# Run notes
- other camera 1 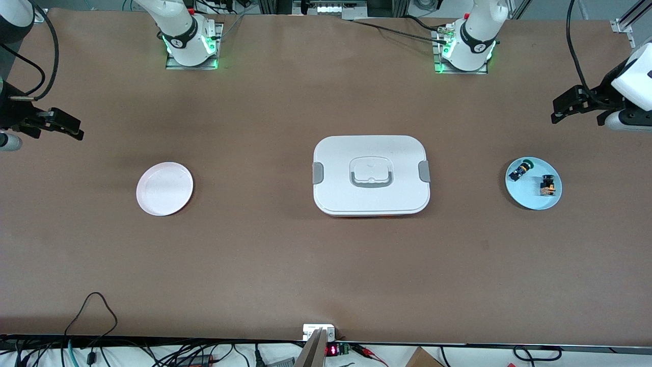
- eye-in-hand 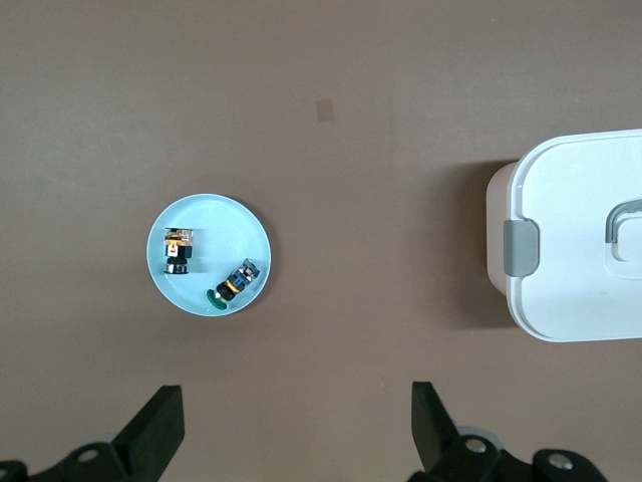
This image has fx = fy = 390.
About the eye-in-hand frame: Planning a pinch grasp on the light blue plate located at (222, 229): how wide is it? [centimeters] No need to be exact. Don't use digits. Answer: nineteen centimetres
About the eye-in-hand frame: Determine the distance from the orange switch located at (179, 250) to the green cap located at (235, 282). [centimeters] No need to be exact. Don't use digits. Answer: nine centimetres
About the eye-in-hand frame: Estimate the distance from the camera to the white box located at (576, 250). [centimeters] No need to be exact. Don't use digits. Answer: forty-two centimetres
